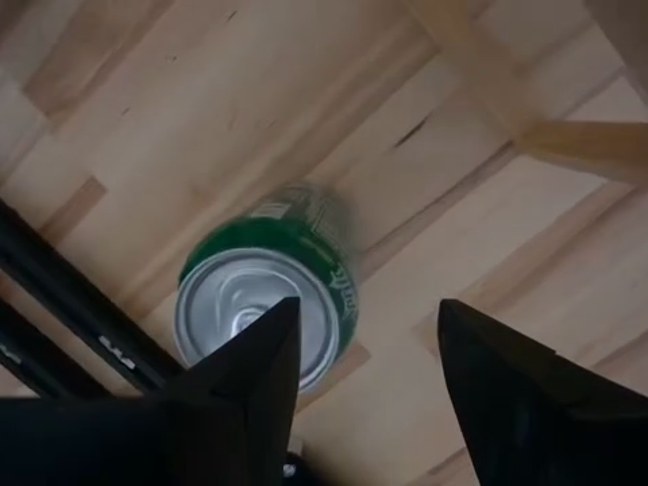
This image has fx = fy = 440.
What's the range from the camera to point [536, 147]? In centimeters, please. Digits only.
21.2
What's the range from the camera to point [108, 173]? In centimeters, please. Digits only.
26.1
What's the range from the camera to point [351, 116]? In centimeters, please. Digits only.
23.9
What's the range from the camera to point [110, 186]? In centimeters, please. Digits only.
26.3
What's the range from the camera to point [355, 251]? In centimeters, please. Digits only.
26.0
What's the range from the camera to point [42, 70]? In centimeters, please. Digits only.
24.9
